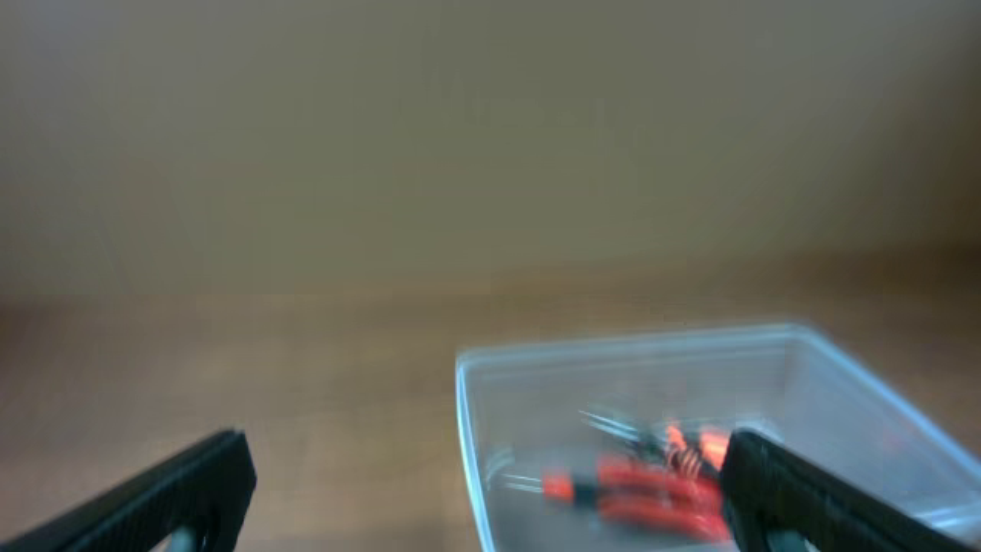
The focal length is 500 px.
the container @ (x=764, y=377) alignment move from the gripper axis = Right by 24.6 centimetres, down by 20.6 centimetres.
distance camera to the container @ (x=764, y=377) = 44.8 centimetres.
